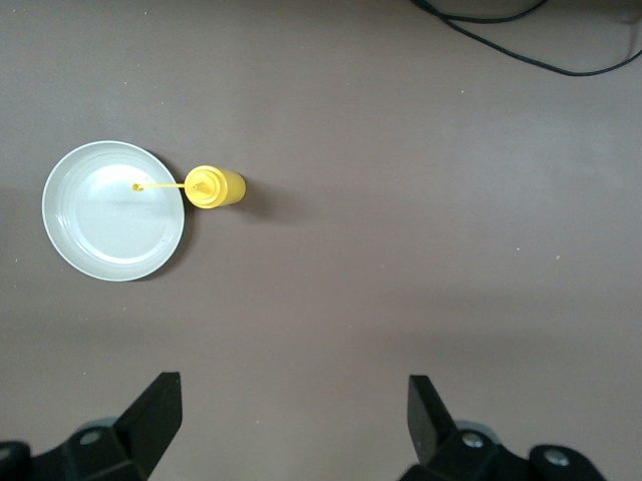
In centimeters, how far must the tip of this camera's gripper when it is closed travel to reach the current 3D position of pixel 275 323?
44.0

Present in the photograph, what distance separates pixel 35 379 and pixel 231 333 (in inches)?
12.38

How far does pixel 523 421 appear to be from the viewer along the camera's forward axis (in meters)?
0.62

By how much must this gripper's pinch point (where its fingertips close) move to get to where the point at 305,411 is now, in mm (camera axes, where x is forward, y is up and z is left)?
(449, -209, 18)

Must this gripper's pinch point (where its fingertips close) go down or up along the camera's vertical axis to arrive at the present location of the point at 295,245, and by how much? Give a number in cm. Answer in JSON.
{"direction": "up", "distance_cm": 5.5}

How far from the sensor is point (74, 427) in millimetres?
608

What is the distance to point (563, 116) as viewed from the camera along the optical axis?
56.6 centimetres

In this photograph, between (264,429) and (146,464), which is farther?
(264,429)

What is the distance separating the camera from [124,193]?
0.56 meters

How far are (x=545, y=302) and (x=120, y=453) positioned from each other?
0.64m

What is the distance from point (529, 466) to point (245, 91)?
0.55 m

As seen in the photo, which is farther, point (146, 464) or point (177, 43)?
point (177, 43)

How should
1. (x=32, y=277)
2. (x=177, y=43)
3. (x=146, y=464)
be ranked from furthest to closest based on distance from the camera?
(x=32, y=277) > (x=177, y=43) > (x=146, y=464)

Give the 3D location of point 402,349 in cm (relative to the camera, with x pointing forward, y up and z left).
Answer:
(60.4, -16.7, -12.3)

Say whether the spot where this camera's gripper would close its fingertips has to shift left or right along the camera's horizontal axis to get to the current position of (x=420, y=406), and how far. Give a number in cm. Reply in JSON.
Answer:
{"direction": "right", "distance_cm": 4.3}

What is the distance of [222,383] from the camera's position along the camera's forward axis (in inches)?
23.81

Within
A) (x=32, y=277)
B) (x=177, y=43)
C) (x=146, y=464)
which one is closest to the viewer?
(x=146, y=464)

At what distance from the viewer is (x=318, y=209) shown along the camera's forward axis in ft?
1.88

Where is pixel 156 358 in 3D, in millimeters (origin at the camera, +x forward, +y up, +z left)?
(598, -180, 258)

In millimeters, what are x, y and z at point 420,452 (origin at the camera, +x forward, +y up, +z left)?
(127, -69, -32)

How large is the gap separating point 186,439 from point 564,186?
2.316ft

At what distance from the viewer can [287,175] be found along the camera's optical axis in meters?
0.57

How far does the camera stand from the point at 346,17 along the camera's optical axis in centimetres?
54.3

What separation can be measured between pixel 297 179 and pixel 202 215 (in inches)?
5.92

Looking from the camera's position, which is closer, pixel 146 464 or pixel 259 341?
pixel 146 464

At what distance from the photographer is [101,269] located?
1.837 ft

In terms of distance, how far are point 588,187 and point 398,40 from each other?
1.176 feet
